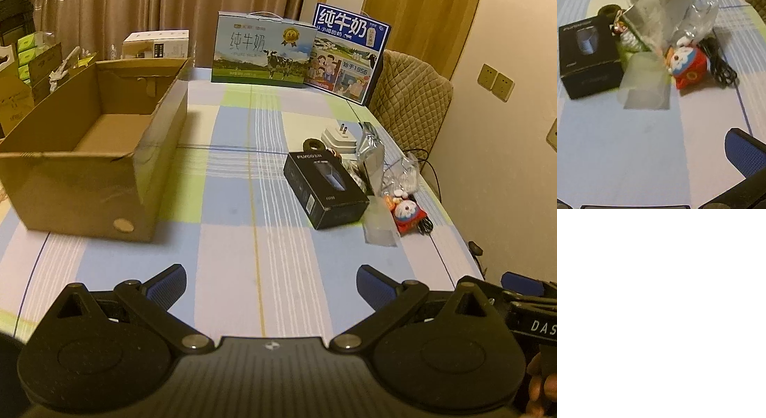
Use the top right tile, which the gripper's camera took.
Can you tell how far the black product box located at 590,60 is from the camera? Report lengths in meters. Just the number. 0.349
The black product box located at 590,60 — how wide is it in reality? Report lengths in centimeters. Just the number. 7.8
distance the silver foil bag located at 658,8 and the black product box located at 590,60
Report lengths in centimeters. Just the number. 12.9
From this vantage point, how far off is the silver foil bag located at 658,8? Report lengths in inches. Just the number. 15.7
